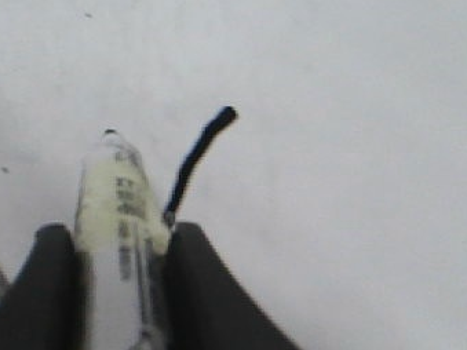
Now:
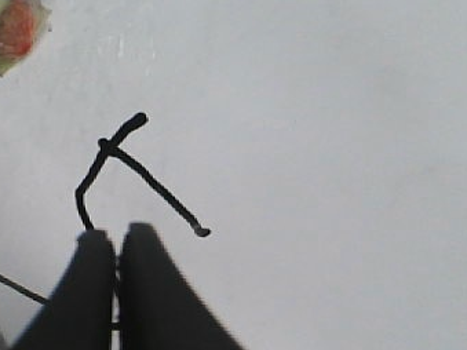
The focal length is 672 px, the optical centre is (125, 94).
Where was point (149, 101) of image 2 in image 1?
[235, 88]
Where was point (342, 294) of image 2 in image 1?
out of view
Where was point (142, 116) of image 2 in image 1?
[230, 111]
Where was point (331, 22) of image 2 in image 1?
out of view
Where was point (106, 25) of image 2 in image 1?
out of view
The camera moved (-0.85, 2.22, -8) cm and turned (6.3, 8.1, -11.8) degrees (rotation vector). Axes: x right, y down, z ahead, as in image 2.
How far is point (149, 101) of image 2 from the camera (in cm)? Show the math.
In image 1: (235, 88)
Lens distortion: small
Without the rotation = (235, 88) rotated by (-6.3, -8.1, 11.8) degrees = (131, 174)
Parallax in y = 174 − 101 = 73 px
Pixels from centre = 174 − 94 = 80 px
Depth = (focal length × move down − pixels from centre × move ahead) ÷ parallax = (672 × 2.22 − 80 × (-8)) ÷ 73 = (1491.84 − (-640)) ÷ 73 = 2131.84 ÷ 73 = 29.2 cm
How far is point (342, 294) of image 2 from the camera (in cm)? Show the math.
In image 1: out of view, so can't triangulate
Depth by eye ≈ 24.4 cm
